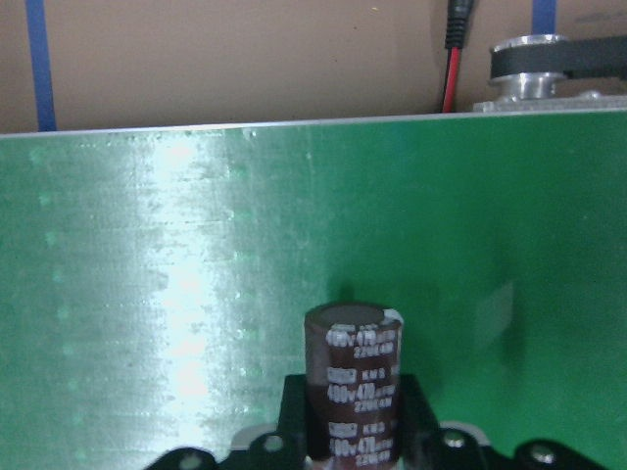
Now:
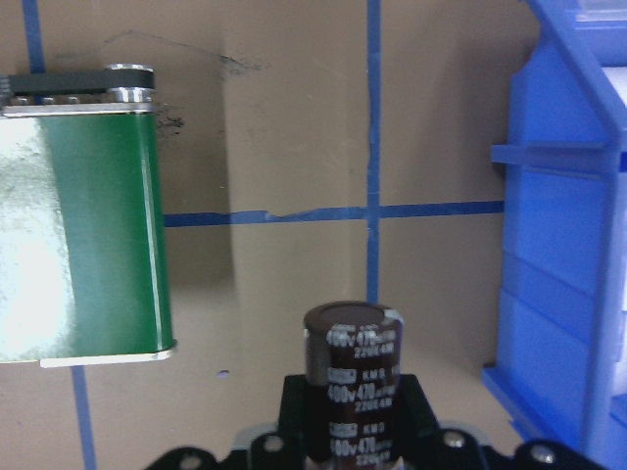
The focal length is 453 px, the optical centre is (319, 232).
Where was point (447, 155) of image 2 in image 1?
out of view
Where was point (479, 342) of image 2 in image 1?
out of view
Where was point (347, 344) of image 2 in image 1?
moved
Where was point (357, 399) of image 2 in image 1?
moved
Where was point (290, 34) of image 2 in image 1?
out of view
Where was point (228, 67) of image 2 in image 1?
out of view
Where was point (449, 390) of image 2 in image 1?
out of view
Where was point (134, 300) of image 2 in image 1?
out of view
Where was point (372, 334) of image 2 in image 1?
moved
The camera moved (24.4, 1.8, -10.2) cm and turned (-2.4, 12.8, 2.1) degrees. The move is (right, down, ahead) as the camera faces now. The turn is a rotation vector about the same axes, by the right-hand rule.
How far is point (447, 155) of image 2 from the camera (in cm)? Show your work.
In image 1: out of view, so can't triangulate
Depth by eye ≈ 35.1 cm
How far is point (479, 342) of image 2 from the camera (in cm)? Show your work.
In image 1: out of view, so can't triangulate
Depth by eye ≈ 38.6 cm
